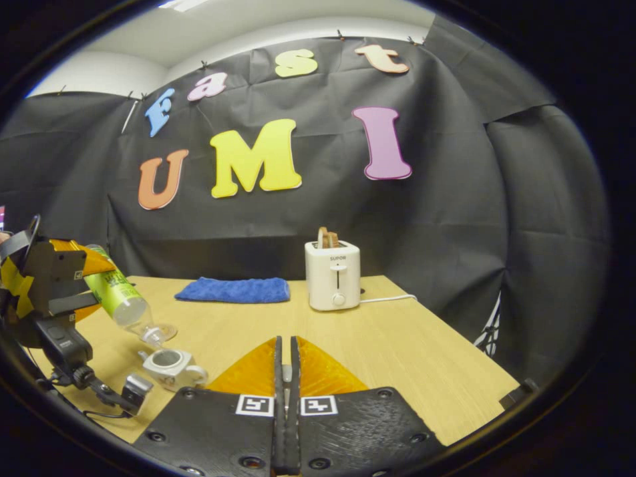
In camera coordinates, the folded blue cloth located at (234,289) has a depth of 60.9 cm.
The depth at the toaster located at (331,274) is 47.7 cm.
Seen from the camera, of the point at (221,143) and the point at (140,364) the further one is the point at (221,143).
From the look of it, the point at (293,181) is 70.7 cm from the camera.
The z-distance from the camera to the point at (133,129) is 76.7 cm.
